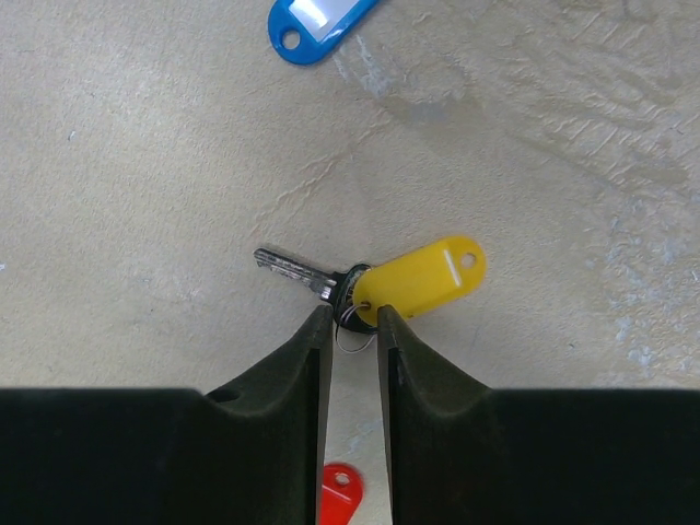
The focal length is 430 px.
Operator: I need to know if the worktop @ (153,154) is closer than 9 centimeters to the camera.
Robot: no
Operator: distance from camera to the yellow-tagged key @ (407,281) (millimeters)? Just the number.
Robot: 151
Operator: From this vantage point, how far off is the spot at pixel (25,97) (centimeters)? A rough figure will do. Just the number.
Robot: 15
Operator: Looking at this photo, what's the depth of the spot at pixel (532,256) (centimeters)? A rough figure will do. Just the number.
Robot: 15
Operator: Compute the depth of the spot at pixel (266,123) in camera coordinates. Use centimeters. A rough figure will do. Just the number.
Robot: 15
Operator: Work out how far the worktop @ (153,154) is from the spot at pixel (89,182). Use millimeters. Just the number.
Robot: 26
